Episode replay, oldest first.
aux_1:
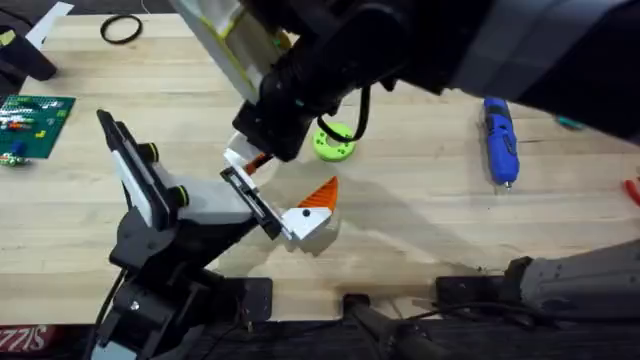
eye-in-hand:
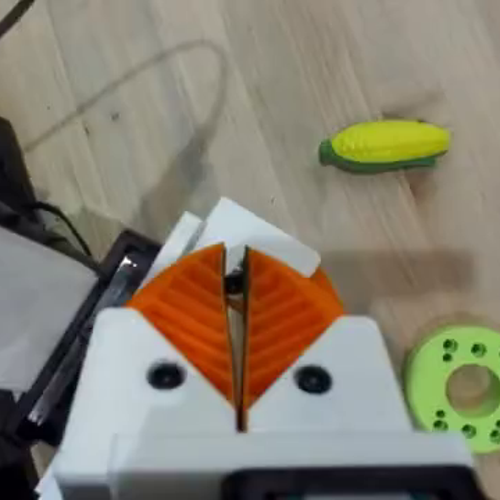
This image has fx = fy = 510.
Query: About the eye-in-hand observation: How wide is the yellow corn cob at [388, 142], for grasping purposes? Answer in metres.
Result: 0.036 meters
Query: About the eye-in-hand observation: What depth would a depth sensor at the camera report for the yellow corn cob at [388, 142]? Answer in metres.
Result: 0.348 meters
